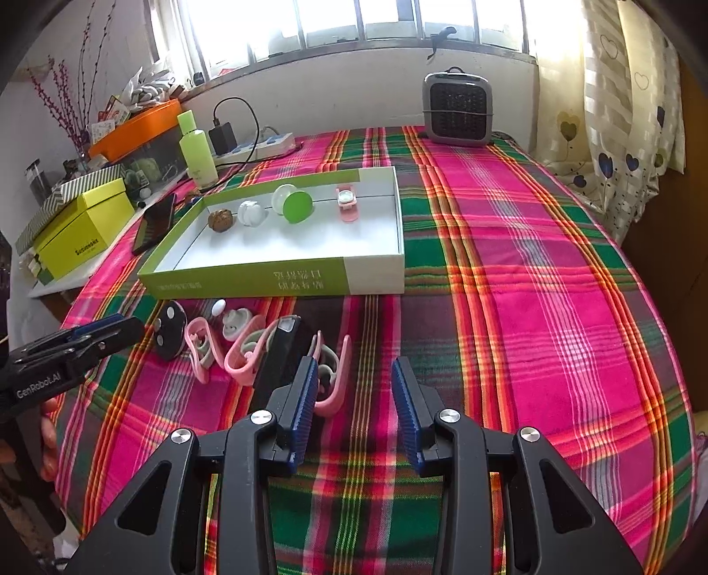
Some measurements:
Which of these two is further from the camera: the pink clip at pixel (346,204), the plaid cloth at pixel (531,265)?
the pink clip
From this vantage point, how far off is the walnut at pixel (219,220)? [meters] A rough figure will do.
0.27 meters
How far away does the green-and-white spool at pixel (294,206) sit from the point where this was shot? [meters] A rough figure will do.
0.26 meters
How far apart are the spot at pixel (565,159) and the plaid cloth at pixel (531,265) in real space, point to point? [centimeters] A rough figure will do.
56 centimeters
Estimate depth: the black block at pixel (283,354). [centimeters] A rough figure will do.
14 centimeters
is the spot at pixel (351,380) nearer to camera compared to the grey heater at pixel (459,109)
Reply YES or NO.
YES
